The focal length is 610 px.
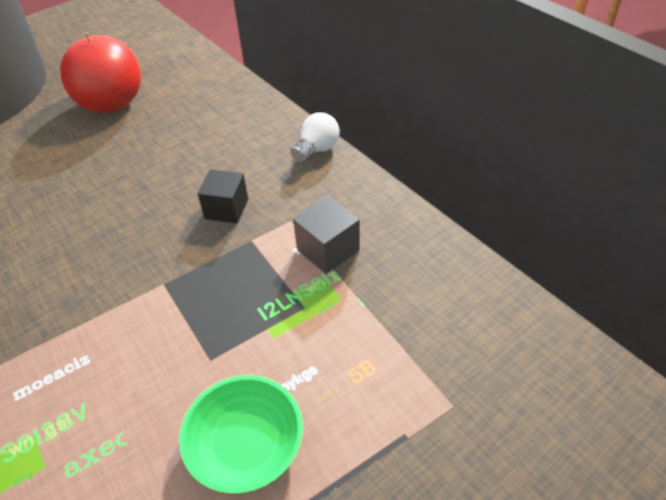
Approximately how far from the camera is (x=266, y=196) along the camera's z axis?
0.551 meters

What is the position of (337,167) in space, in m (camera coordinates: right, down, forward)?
(0.004, -0.077, 0.573)

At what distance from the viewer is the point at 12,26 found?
0.617 m

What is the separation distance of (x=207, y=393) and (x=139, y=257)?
0.159 m

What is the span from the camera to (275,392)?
1.324 feet

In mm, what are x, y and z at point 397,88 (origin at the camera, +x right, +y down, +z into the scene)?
(81, -203, 765)

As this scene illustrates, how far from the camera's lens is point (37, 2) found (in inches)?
94.52

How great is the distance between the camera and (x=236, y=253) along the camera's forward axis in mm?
506

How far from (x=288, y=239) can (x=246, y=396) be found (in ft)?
0.497

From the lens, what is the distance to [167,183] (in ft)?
1.861

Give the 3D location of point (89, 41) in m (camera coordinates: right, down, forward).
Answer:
(-0.241, -0.206, 0.599)

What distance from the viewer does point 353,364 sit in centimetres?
43.3

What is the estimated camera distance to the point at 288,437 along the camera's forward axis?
38.9 cm

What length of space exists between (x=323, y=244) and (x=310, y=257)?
3.5 centimetres

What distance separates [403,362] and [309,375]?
0.220 ft

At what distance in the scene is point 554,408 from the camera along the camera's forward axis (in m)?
0.406
